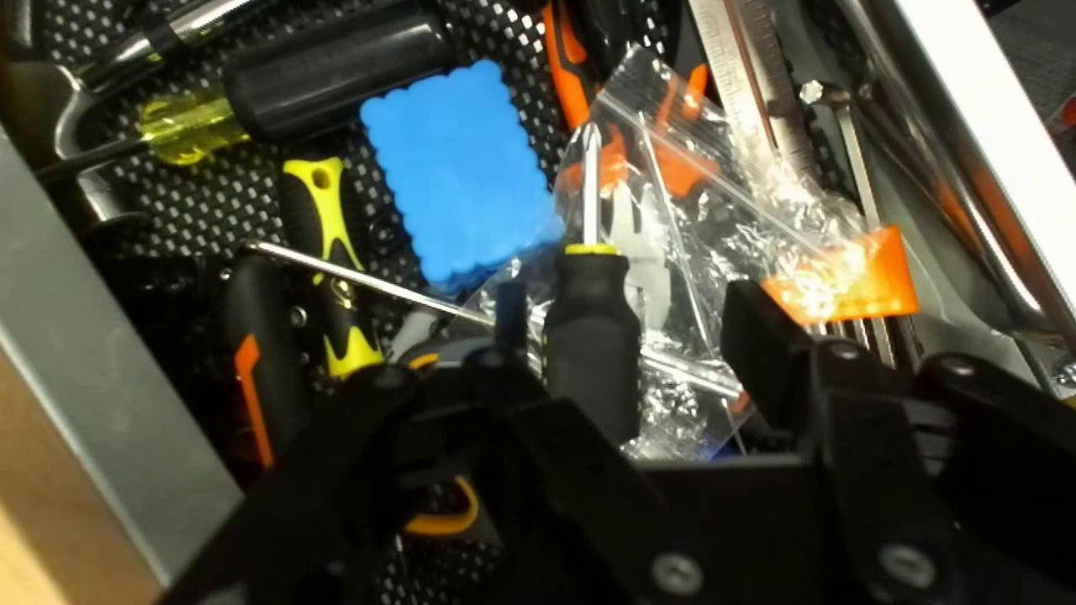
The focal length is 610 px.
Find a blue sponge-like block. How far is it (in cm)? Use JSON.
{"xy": [457, 158], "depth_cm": 19.6}
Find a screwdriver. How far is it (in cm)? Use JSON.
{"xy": [289, 93], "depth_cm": 20.7}
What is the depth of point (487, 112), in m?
0.20
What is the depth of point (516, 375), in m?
0.12
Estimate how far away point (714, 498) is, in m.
0.09
